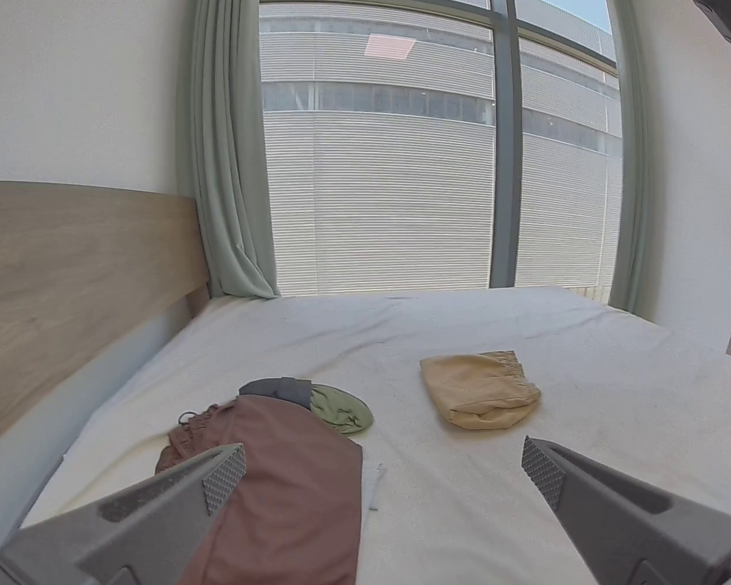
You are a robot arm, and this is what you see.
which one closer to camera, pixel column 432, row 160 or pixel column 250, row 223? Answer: Pixel column 250, row 223 is nearer the lens.
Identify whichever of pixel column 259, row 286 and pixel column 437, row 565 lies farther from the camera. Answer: The more distant is pixel column 259, row 286.
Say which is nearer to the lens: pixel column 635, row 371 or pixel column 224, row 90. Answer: The closer one is pixel column 635, row 371.
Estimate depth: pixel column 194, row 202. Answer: Roughly 121 cm.
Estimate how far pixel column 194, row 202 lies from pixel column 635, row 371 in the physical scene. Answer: About 174 cm.
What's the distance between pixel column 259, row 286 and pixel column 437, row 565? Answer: Close to 128 cm.
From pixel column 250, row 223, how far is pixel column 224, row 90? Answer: Roughly 61 cm in a straight line.
